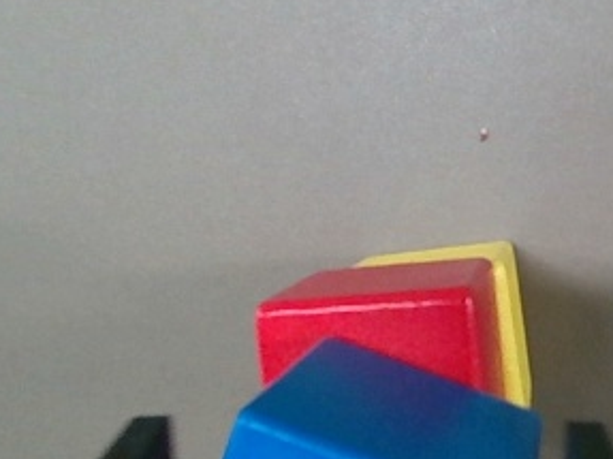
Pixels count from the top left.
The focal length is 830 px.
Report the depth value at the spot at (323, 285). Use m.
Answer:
About 0.207 m
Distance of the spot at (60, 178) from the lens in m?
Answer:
About 0.312 m
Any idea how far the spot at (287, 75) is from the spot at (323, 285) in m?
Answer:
About 0.100 m
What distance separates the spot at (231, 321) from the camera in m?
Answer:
About 0.297 m
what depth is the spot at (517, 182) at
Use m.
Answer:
About 0.262 m
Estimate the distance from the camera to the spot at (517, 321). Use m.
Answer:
About 0.249 m
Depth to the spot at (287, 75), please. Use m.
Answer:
About 0.282 m
